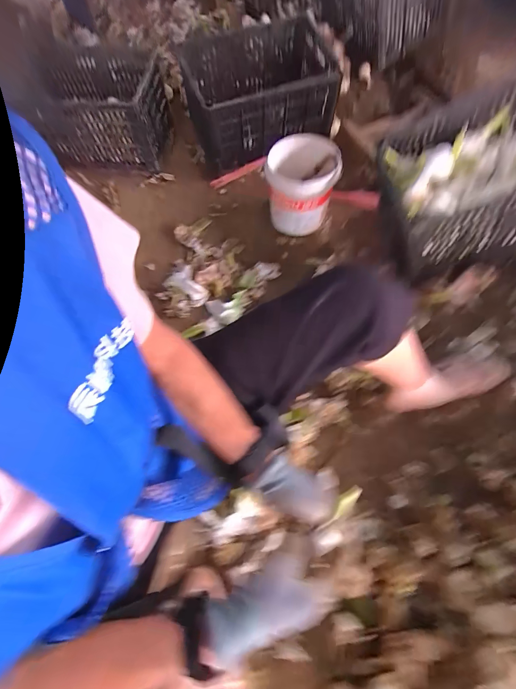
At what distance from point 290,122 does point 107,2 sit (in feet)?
4.019

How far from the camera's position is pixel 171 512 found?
0.324 m

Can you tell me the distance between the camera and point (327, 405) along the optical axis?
2.219 ft

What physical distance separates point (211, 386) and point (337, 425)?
0.395m

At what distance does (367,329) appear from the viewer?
1.161 feet

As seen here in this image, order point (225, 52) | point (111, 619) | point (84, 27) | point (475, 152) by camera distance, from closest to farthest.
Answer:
point (111, 619)
point (475, 152)
point (225, 52)
point (84, 27)

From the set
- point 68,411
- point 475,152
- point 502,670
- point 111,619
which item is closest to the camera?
point 68,411

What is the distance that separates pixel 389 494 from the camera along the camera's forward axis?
60.3cm

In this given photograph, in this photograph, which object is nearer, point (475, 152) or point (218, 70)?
point (475, 152)

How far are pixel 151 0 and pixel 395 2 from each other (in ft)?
3.540

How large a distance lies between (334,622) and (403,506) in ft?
0.777

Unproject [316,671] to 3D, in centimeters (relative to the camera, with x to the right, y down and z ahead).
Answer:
(10.0, 55.5, 50.6)

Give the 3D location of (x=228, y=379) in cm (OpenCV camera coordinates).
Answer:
(-4.1, 4.8, 41.1)

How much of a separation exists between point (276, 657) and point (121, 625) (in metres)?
0.386

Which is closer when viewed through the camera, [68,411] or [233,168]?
[68,411]

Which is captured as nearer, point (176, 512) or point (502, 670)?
point (176, 512)

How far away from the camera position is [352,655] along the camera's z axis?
0.500 metres

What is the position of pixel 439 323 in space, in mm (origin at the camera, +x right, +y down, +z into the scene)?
(451, -52, 741)

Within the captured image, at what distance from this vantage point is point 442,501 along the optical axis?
0.604 metres

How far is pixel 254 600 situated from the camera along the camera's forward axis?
30.4cm

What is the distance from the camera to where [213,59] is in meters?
1.062

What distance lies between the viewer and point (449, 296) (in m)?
0.747

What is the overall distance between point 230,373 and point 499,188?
0.663m
